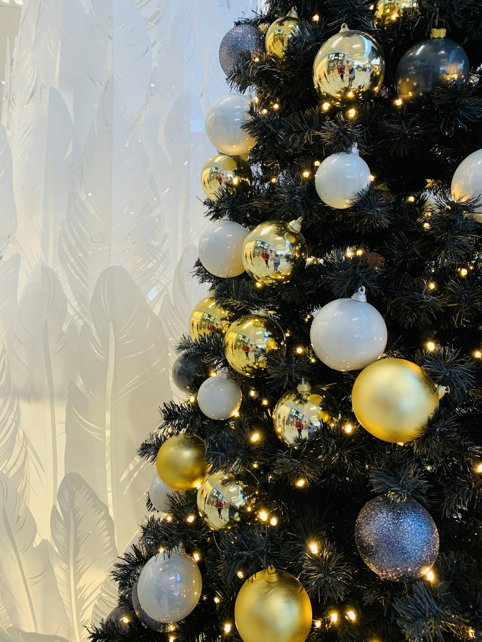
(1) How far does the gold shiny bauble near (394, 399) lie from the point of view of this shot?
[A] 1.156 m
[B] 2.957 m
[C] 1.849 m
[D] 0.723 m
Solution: [D]
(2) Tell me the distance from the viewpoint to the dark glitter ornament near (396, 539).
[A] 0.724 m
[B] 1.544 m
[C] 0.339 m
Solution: [A]
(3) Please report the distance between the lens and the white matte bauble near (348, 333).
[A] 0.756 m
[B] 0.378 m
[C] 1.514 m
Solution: [A]
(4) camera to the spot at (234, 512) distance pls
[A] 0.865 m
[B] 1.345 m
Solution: [A]
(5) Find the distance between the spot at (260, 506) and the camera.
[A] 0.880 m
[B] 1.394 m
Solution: [A]
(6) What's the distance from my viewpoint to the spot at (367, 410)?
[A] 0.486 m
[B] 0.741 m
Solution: [B]
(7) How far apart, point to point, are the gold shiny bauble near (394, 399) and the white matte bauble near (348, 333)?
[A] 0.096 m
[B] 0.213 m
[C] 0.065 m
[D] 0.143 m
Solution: [A]
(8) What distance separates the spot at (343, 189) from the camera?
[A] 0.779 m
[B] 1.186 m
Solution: [A]
